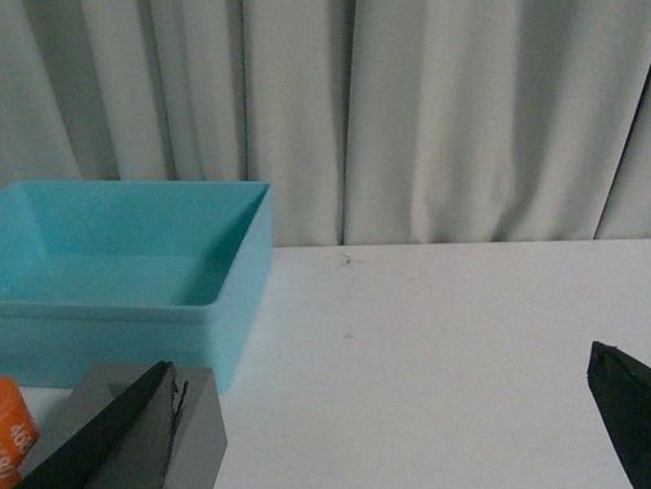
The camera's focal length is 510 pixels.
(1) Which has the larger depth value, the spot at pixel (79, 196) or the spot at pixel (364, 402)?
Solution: The spot at pixel (79, 196)
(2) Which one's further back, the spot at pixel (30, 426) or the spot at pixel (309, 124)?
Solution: The spot at pixel (309, 124)
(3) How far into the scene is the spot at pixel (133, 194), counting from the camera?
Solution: 60.0 centimeters
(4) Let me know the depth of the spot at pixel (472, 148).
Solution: 58.7 centimeters
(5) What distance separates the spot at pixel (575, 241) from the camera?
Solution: 65.1 centimeters
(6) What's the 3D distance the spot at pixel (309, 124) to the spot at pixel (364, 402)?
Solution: 30.2 centimeters
